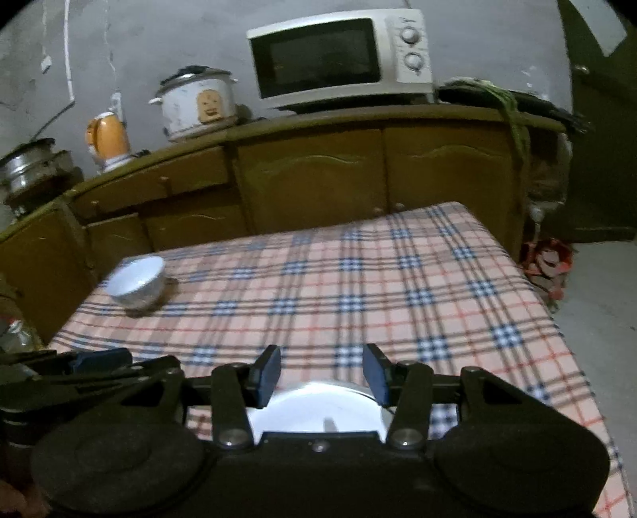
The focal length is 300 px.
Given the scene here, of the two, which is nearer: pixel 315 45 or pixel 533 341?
pixel 533 341

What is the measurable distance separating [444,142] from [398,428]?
0.730m

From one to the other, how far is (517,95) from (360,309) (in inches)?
28.73

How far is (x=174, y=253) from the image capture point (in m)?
0.680

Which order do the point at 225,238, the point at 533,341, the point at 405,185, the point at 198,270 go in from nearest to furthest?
1. the point at 533,341
2. the point at 198,270
3. the point at 405,185
4. the point at 225,238

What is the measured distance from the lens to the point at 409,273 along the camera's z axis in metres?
0.476

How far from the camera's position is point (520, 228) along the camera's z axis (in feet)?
2.397

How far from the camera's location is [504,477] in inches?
1.47

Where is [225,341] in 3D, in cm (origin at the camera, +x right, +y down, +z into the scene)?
(-13.5, 8.8, 40.3)

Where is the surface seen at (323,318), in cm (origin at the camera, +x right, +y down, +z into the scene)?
(0.5, 5.5, 41.6)

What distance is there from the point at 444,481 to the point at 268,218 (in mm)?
800

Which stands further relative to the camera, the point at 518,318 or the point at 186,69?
the point at 186,69

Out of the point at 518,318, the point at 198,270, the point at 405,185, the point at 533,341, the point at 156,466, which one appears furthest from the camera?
the point at 405,185

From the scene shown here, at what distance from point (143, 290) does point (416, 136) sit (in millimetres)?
670

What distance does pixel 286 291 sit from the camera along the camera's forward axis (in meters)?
0.482

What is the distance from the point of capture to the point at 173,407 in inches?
2.50

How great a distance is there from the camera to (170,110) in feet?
2.534

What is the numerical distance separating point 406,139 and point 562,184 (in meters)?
0.634

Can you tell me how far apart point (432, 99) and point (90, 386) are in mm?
1046

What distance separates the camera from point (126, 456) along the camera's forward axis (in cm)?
4.1

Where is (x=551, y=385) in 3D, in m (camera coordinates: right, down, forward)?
(0.258, 0.118, 0.240)

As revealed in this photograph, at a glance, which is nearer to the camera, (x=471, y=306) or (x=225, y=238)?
(x=471, y=306)

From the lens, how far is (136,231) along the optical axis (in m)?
0.864
